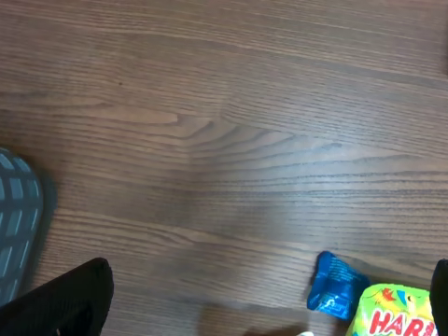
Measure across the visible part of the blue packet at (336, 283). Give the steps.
Actual span ≈ 5.4 cm
Opposite edges: (323, 311), (347, 264)
Apparent span = √((347 − 323)² + (311 − 264)²) = 53 px
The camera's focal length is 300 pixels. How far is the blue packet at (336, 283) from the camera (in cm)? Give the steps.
Distance = focal length × actual span / apparent span = 300 × 5.4 / 53 = 30.6 cm
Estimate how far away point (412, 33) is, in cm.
35.7
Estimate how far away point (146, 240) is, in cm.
33.0
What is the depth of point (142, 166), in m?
0.334
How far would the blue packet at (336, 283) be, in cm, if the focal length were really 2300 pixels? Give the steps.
Distance = focal length × actual span / apparent span = 2300 × 5.4 / 53 = 234.3 cm
